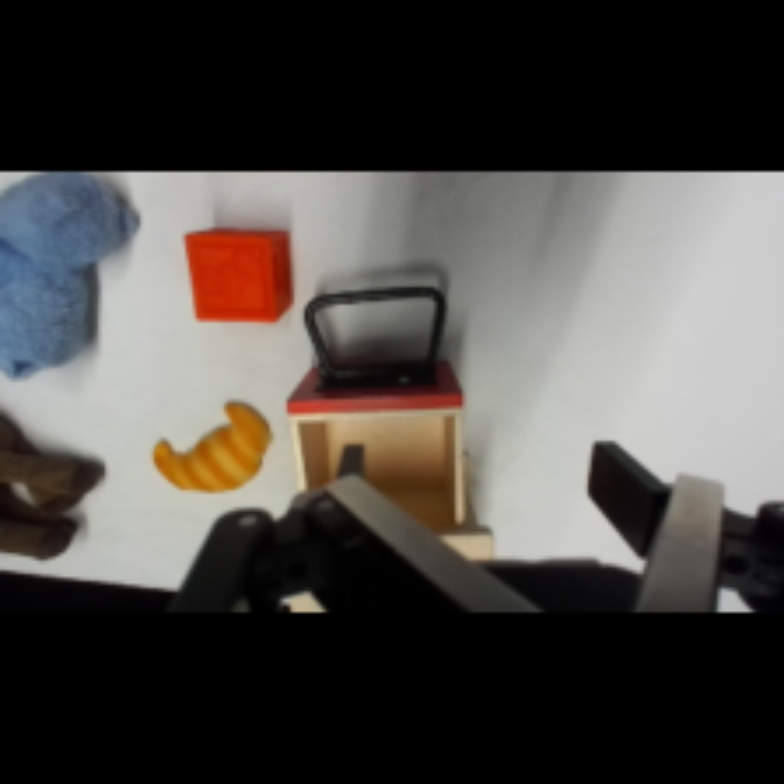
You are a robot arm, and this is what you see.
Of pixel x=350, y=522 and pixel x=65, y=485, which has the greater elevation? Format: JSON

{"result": "pixel x=350, y=522"}

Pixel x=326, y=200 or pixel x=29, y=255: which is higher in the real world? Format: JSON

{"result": "pixel x=29, y=255"}

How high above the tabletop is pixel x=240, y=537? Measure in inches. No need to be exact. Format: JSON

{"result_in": 11}

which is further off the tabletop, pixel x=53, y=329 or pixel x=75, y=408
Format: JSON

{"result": "pixel x=53, y=329"}

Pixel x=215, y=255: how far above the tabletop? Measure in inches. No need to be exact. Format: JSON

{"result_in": 2}

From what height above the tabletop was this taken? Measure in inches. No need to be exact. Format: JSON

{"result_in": 13}

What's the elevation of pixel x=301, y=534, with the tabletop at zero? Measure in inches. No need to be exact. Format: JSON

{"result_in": 10}

